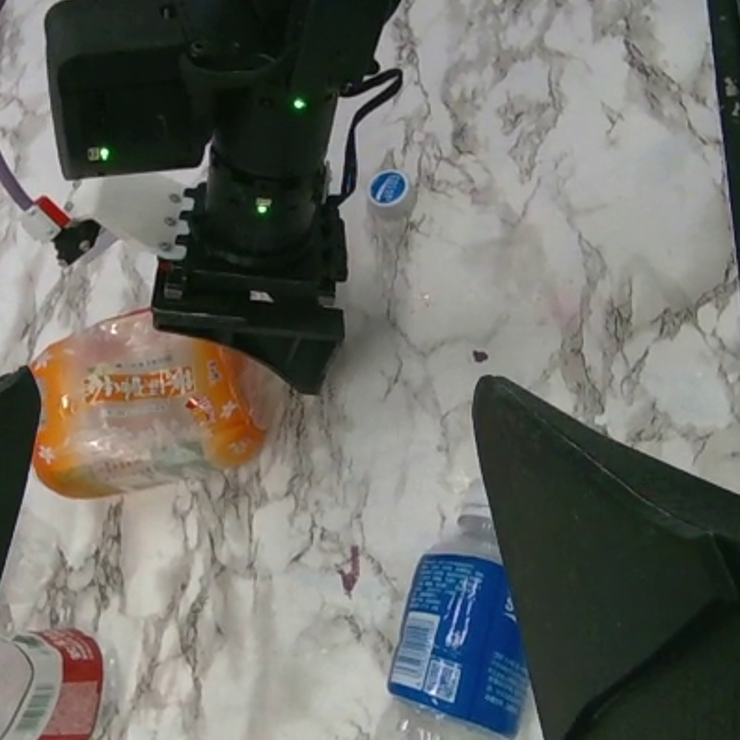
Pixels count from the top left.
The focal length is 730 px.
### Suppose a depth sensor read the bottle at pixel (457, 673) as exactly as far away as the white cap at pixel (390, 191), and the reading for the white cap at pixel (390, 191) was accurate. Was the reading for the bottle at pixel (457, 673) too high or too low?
too high

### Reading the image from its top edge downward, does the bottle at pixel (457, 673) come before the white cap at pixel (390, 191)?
no

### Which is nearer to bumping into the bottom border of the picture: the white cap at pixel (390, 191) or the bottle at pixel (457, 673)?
the bottle

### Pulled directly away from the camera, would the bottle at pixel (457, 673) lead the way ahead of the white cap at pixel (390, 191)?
no

